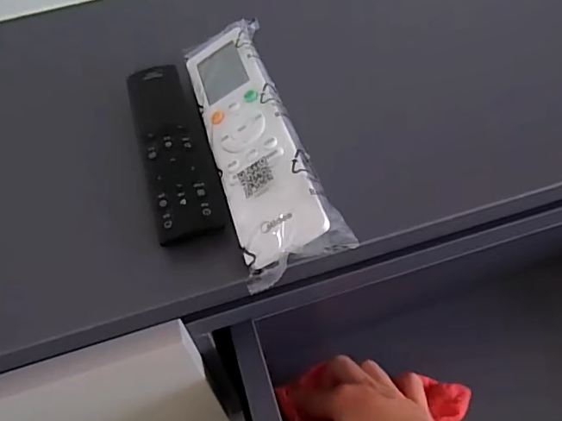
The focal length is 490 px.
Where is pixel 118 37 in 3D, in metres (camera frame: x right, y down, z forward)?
(-0.251, -0.267, 0.763)

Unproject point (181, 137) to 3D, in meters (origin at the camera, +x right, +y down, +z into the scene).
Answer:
(-0.064, -0.047, 0.318)

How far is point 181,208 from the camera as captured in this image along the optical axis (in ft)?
0.936

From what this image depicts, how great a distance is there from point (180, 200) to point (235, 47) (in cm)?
12.8

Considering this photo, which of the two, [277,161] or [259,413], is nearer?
[277,161]

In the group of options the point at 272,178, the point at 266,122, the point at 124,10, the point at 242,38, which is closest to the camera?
the point at 272,178

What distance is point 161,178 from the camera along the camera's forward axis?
0.977ft

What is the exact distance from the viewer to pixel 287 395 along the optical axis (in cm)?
38.4

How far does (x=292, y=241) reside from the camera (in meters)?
0.253

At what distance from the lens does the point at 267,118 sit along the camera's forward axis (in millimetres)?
302

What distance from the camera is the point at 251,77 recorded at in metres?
0.330

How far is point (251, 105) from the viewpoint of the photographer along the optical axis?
1.032 ft

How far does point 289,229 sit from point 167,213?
77mm

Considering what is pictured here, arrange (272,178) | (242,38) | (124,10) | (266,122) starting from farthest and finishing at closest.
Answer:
(124,10) → (242,38) → (266,122) → (272,178)

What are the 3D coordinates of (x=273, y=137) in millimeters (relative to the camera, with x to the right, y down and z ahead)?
(-4, -43, 293)

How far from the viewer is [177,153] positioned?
0.310 metres

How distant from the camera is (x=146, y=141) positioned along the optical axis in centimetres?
31.8

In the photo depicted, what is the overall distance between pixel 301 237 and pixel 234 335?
0.141 meters

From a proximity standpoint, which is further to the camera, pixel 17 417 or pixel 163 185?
pixel 17 417

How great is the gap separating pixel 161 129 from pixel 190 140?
0.021 meters

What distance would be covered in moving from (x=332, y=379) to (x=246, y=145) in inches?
8.01

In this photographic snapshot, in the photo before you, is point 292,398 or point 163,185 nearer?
point 163,185

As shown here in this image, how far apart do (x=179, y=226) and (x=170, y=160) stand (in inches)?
1.92
